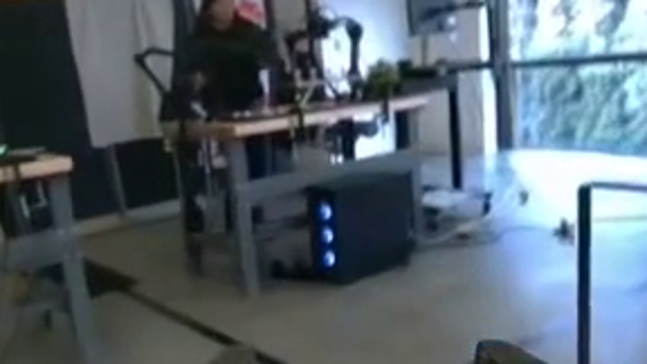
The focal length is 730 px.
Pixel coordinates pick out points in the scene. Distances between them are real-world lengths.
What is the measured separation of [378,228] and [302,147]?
53.3cm

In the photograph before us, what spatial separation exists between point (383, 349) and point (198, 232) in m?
1.526

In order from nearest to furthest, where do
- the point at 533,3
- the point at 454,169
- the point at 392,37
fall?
the point at 392,37 < the point at 454,169 < the point at 533,3

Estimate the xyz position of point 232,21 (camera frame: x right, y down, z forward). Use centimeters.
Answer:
(-41.2, -71.3, 332.6)

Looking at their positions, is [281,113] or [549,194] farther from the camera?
[549,194]

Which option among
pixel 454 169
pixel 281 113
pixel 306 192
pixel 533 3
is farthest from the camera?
pixel 533 3

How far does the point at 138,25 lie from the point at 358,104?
1.230 m

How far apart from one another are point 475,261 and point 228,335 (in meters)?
1.333

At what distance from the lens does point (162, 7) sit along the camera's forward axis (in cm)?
382.4

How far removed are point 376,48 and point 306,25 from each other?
1.893ft

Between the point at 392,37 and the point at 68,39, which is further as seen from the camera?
the point at 392,37

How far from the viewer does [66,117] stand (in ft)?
11.535

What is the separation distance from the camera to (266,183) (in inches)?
130.83

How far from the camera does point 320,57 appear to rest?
11.258 ft

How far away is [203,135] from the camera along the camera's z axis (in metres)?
3.181

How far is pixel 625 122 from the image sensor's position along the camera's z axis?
4408 millimetres

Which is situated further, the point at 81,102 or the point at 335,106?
the point at 81,102

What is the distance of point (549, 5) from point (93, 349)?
3.366 metres

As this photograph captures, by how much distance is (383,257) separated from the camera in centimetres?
355.5

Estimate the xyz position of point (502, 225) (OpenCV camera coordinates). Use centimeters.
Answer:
(100.8, 25.5, 417.0)

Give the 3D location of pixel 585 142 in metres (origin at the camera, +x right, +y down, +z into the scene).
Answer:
(1.596, -0.232, 4.555)

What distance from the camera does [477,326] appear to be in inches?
109.13

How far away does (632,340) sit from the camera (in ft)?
8.037
